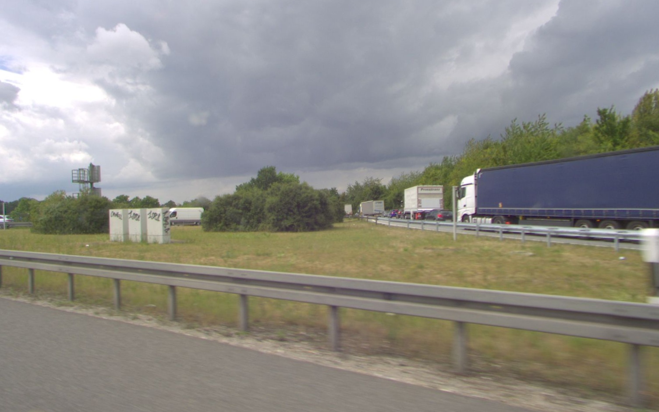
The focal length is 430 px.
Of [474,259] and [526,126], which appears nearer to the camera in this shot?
[474,259]

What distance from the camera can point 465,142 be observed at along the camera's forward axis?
7521 cm

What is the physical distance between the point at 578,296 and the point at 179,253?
13.2 m

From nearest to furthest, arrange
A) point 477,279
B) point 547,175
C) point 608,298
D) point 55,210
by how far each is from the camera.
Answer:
point 608,298 < point 477,279 < point 547,175 < point 55,210

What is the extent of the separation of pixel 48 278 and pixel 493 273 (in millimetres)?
10291

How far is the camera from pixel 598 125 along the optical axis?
105 ft

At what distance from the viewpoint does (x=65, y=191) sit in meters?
35.4

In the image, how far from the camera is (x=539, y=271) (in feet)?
36.4

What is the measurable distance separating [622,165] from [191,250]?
1926cm

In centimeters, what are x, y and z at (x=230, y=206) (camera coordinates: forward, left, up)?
(3352, 784, -1)

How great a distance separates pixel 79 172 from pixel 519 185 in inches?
1577

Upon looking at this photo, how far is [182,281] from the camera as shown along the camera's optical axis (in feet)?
19.0

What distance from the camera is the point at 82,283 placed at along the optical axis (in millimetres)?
8461

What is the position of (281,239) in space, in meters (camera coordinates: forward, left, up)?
(24.02, 2.72, -1.80)

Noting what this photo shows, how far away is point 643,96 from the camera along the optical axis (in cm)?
3409

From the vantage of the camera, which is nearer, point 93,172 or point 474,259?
point 474,259

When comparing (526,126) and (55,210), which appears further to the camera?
(526,126)

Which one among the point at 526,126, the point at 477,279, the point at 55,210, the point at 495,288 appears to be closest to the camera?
the point at 495,288

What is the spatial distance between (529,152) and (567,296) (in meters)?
30.5

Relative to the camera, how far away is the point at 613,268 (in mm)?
11559

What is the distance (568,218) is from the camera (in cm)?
2328

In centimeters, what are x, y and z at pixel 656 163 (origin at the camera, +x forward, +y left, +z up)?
(1872, -1346, 169)

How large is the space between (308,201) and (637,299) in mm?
23905
